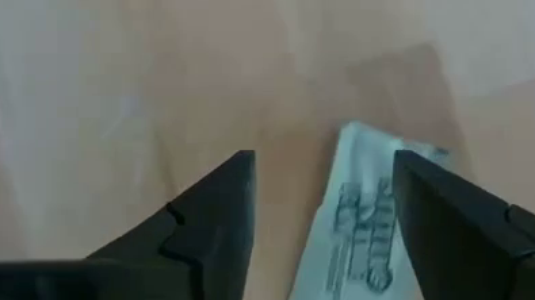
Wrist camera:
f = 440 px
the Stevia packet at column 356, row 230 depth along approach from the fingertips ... 1.1 centimeters.
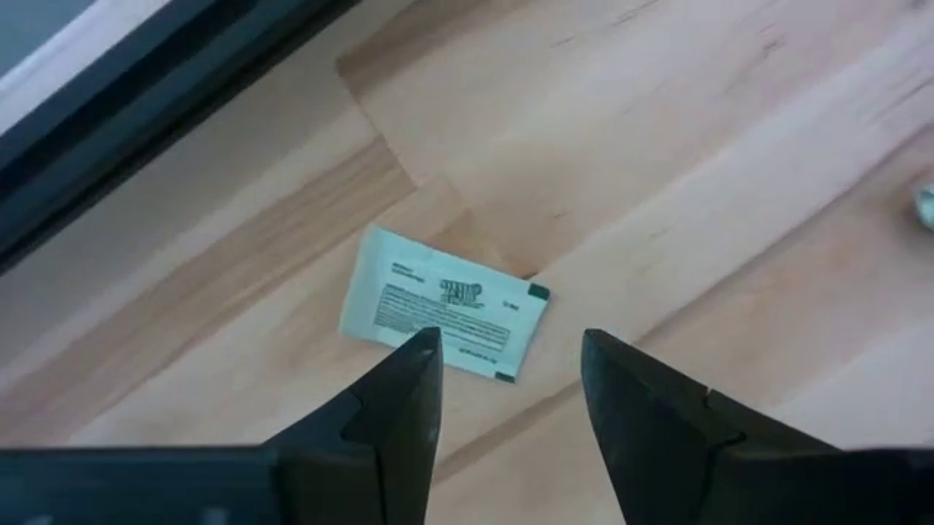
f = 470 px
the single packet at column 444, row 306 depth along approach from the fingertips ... 4.2 centimeters.
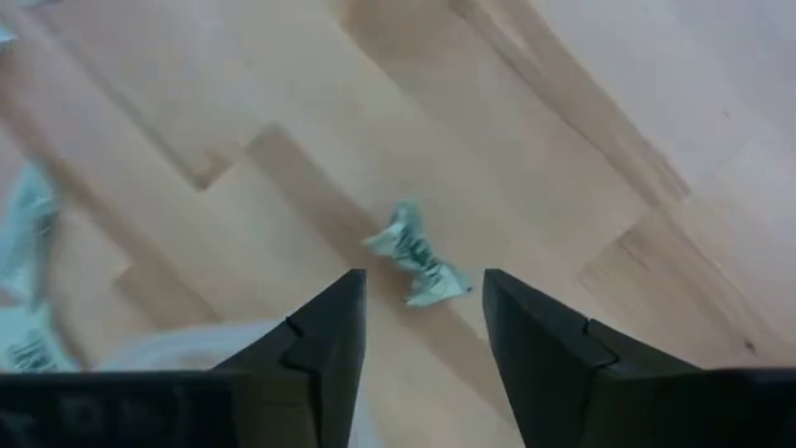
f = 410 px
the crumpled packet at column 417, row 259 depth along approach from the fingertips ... 4.2 centimeters.
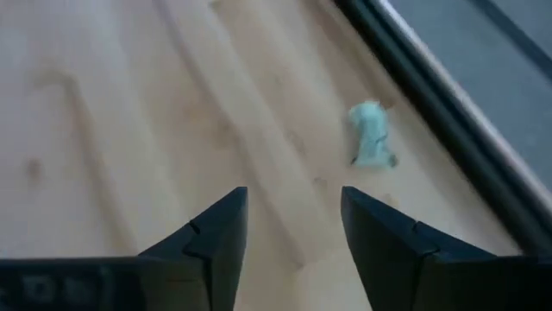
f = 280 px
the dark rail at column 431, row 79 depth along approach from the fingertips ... 11.4 centimeters.
